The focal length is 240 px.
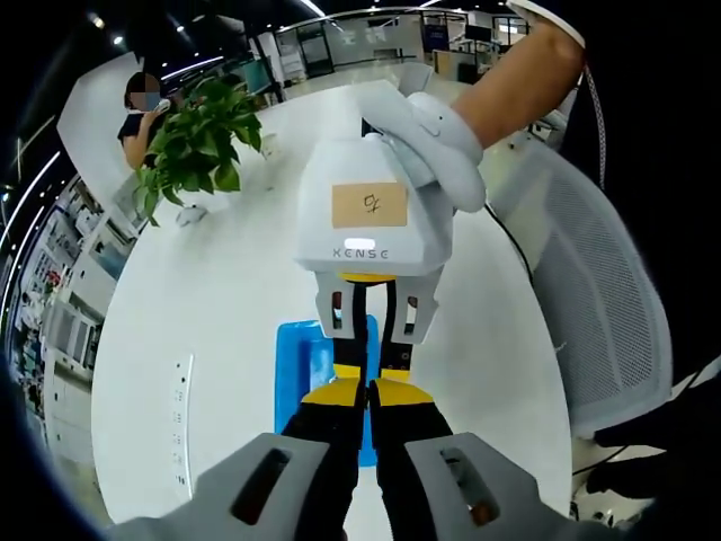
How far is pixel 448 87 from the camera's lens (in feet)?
9.953

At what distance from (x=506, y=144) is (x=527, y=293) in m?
2.306

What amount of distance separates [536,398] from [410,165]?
313mm

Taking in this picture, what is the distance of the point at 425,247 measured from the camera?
7.9cm

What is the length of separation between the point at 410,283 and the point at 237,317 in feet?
1.071

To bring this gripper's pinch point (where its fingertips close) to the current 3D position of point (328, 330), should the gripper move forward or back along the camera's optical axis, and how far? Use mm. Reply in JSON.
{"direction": "forward", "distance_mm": 50}

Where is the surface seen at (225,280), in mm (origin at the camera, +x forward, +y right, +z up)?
(406, -271, -17)

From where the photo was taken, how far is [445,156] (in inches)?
2.75

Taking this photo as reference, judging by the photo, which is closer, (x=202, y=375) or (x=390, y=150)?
(x=390, y=150)

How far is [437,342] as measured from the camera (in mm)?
285

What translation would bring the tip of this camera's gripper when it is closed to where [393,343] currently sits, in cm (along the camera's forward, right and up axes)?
(4.5, 1.6, 0.8)

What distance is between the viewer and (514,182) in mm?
346

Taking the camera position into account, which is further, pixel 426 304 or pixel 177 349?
pixel 177 349

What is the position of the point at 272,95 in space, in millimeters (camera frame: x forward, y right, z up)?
(1345, -713, 1342)

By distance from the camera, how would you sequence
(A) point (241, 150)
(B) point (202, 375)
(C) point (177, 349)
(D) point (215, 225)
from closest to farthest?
(B) point (202, 375), (C) point (177, 349), (D) point (215, 225), (A) point (241, 150)

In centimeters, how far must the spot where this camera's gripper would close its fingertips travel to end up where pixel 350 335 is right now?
5.1

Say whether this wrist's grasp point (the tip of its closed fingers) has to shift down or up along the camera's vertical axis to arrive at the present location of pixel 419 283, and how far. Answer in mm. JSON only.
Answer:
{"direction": "up", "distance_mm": 51}

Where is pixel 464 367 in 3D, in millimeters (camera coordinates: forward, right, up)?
(259, 122, -119)

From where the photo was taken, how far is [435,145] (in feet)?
0.227

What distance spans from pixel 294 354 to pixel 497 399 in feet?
0.867

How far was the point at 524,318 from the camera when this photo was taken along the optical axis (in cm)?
27.6

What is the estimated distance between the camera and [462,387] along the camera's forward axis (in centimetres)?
24.6

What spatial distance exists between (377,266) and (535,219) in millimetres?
392

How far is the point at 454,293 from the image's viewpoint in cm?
31.9

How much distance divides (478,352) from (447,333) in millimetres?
49

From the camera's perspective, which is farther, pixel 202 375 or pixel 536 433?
pixel 202 375

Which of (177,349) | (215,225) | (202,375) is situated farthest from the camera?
(215,225)
